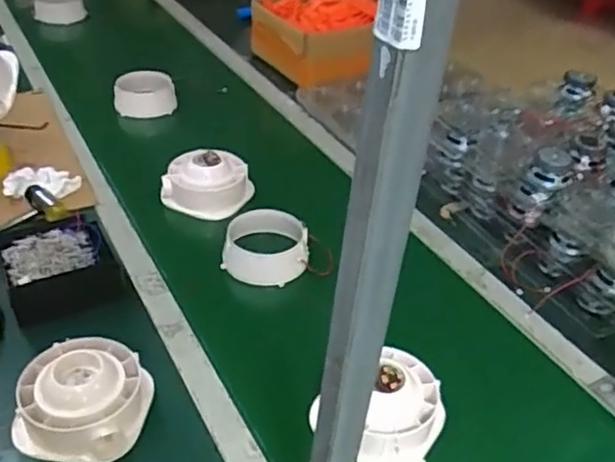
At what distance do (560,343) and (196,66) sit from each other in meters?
0.950

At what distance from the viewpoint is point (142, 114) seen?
128.6 cm

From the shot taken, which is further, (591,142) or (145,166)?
(145,166)

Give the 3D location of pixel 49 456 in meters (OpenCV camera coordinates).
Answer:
(-0.270, 0.236, 0.669)

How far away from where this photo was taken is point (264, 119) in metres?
1.272

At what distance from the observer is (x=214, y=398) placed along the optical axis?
745 mm

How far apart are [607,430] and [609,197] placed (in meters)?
0.309

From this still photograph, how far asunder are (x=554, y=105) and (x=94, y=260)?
0.788 metres

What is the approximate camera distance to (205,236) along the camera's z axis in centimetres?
102.4

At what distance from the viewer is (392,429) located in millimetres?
678

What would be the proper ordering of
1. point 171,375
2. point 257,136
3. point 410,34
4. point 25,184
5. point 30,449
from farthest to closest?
point 257,136
point 25,184
point 171,375
point 30,449
point 410,34

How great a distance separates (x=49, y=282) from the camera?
0.812 metres

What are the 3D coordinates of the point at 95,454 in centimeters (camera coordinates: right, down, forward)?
(-22.4, 23.6, 67.4)

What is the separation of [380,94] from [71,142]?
102.6cm

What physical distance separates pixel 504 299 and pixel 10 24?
1.407m

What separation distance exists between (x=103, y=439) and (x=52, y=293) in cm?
23.5

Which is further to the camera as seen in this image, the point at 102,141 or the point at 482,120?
the point at 102,141

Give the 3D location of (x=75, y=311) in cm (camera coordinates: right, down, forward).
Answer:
(-30.5, 10.5, 83.7)

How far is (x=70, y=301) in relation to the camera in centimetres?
83.5

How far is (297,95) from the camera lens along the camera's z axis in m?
1.349

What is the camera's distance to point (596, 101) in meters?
1.083

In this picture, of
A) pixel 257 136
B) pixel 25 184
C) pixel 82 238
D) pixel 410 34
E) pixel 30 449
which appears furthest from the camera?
pixel 257 136
